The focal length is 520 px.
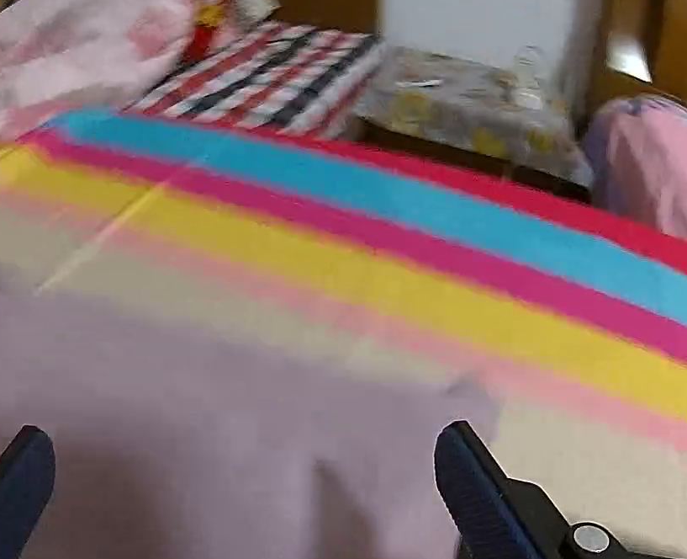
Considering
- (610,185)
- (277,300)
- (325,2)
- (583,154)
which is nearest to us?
(277,300)

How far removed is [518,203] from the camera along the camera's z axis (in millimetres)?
386

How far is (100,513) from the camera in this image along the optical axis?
13.1 centimetres

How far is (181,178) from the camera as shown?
0.37 metres

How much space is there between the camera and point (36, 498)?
8.3 centimetres

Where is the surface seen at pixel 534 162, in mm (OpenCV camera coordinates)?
(410, -244, 1033)

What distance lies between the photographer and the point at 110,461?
0.474 ft

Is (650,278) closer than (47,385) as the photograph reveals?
No

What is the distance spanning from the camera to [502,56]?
1320 millimetres

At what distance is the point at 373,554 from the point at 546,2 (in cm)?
143.6

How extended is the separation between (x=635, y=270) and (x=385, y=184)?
0.653 ft

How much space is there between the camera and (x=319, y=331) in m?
0.27

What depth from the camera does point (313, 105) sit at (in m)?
0.97

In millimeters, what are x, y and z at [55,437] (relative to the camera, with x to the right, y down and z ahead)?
(-93, 52, 147)

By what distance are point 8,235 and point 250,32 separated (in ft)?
3.85

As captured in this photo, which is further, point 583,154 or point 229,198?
point 583,154

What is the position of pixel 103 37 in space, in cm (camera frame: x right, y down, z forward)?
(-47.5, -51.2, 91.6)

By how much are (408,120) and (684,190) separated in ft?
1.94

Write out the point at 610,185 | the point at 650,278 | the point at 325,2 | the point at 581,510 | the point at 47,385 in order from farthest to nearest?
the point at 325,2
the point at 610,185
the point at 650,278
the point at 581,510
the point at 47,385

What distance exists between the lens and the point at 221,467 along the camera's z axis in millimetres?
150

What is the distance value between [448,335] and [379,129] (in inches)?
35.77

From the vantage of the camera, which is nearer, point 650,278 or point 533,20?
point 650,278

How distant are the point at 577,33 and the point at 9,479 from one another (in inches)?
59.50
